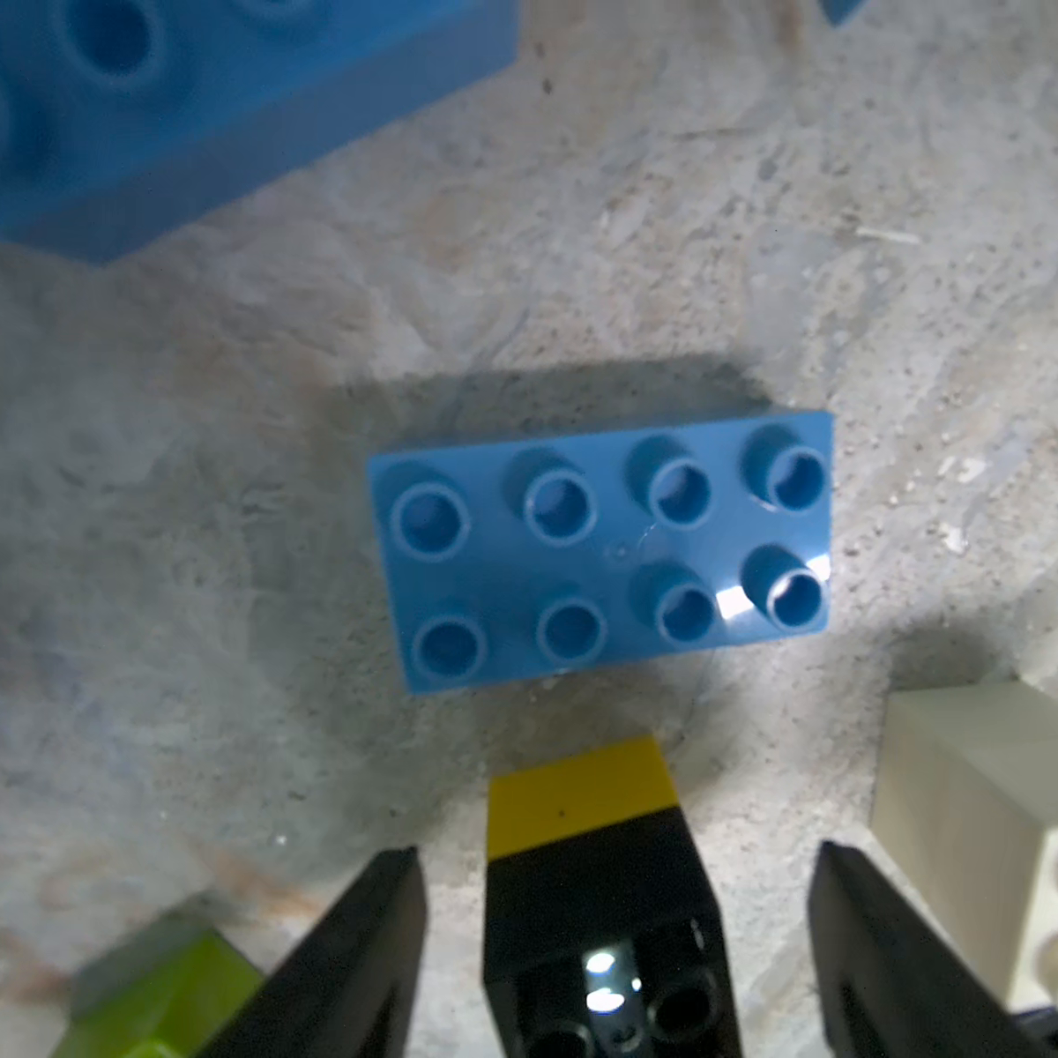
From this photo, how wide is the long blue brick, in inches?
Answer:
Just about 1.2 inches.
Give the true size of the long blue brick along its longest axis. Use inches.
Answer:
It measures roughly 2.5 inches.
